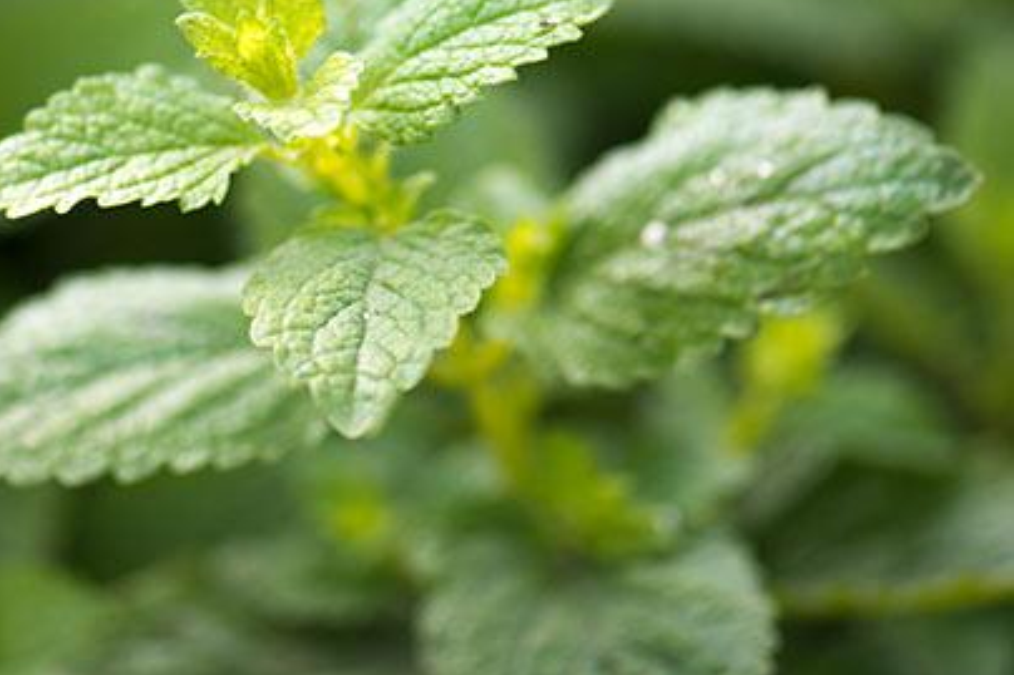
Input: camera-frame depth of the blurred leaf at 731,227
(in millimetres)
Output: 315 mm
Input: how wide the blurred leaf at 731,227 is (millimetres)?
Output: 24 mm
